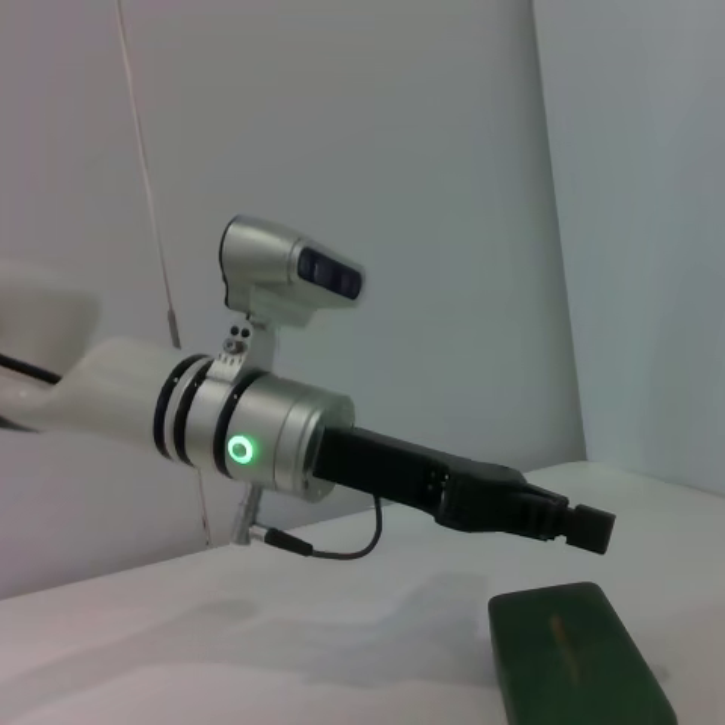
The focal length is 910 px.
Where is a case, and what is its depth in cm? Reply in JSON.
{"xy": [577, 665], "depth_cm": 42.8}
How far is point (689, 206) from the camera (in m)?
0.745
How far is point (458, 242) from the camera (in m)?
0.904
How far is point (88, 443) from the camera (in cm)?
75.9
